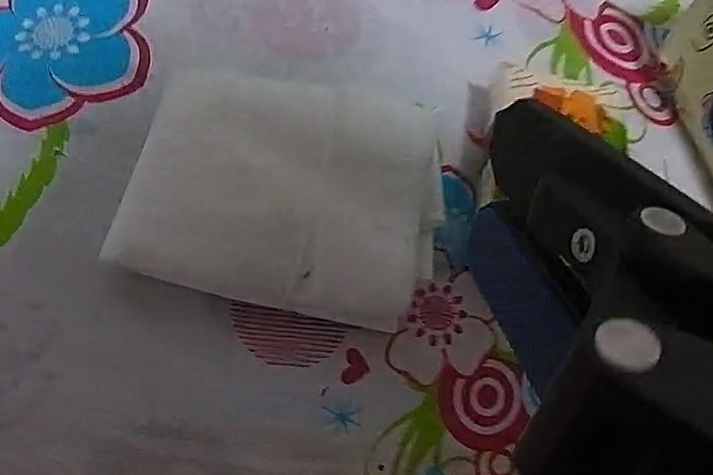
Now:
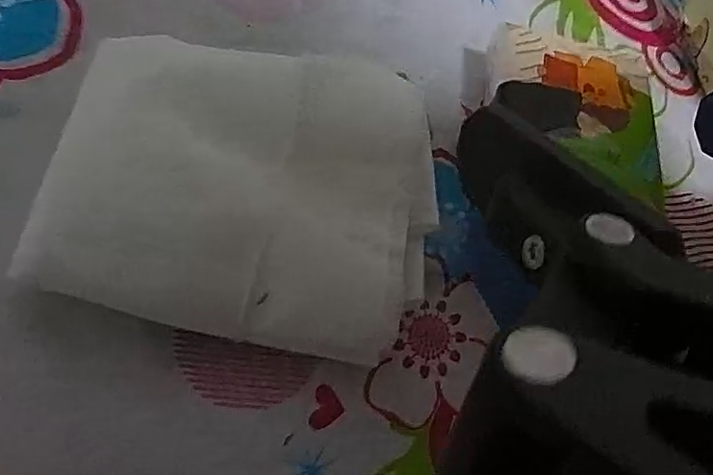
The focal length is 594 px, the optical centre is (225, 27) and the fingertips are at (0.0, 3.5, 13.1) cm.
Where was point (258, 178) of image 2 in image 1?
[303, 182]
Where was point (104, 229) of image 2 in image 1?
[178, 223]
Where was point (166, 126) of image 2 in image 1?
[229, 141]
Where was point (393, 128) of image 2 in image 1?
[409, 146]
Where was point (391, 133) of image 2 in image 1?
[408, 150]
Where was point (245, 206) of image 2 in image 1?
[293, 204]
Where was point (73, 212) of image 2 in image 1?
[152, 209]
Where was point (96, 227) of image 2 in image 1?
[171, 221]
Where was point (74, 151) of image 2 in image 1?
[153, 160]
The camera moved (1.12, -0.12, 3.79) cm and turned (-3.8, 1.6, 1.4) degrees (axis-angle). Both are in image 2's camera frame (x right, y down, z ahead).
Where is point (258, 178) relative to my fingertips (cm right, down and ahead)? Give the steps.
Match in image 1: (303, 182)
Lens distortion: small
Without the rotation = (303, 182) rotated by (3.8, -1.6, -1.4) degrees = (288, 138)
Shift in y = 138 - 178 = -40 px
Pixels from centre = 138 - 27 = 111 px
Depth = (focal length × move down - pixels from centre × move ahead) / shift = (594 × (-0.12) - 111 × 3.79) / (-40) = (-71.28 - 420.69) / (-40) = -491.97 / (-40) = 12.3 cm
Right of the camera = (x - centre x) × depth / focal length = (258 - 225) × 12.3 / 594 = 0.7 cm
Down from the camera = (y - centre y) × depth / focal length = (178 - 27) × 12.3 / 594 = 3.1 cm
From the fingertips = (right, down, depth) - fingertips = (0.7, 3.1, 12.3) - (0.0, 3.5, 13.1) = (0.7, -0.4, -0.8) cm
Between the fingers? yes
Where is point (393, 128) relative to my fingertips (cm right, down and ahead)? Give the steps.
Match in image 1: (409, 146)
Lens distortion: too large to triangulate
Depth ≈ 12.9 cm
Right of the camera ≈ 3.8 cm
Down from the camera ≈ 2.3 cm
From the fingertips = (right, down, depth) - fingertips = (3.8, 2.3, 12.9) - (0.0, 3.5, 13.1) = (3.8, -1.2, -0.2) cm
Between the fingers? maybe
